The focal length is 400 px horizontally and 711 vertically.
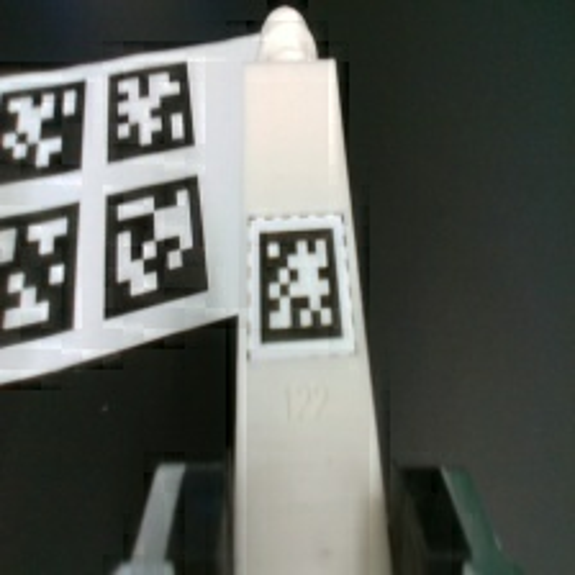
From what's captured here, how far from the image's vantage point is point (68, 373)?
179mm

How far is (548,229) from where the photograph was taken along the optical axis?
22.5 centimetres

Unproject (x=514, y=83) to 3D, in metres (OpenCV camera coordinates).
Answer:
(0.152, -0.076, 0.277)

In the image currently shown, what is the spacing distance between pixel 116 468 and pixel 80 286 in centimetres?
6.1

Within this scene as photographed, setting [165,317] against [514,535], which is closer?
[514,535]

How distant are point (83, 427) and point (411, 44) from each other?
0.804ft

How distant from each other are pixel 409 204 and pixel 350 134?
0.147 feet

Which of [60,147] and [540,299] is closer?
[540,299]

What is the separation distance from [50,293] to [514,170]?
10.07 inches

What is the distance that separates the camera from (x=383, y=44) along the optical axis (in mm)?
287

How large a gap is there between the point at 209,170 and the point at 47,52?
12.7 cm

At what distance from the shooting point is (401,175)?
0.236 meters

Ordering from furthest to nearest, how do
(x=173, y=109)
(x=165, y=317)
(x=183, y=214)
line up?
1. (x=173, y=109)
2. (x=183, y=214)
3. (x=165, y=317)

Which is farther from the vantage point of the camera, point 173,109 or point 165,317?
point 173,109

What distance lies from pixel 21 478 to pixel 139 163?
0.359 feet

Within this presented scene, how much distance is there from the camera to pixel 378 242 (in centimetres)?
21.6

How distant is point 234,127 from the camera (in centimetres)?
24.6

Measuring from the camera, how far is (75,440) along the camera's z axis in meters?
0.169

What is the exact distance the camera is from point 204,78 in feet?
0.863

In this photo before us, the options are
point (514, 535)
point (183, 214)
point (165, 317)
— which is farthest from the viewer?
point (183, 214)

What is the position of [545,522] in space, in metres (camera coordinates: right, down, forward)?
(0.103, 0.055, 0.165)

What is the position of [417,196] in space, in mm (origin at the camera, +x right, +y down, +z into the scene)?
(71, -28, 231)

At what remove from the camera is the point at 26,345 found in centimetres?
18.4
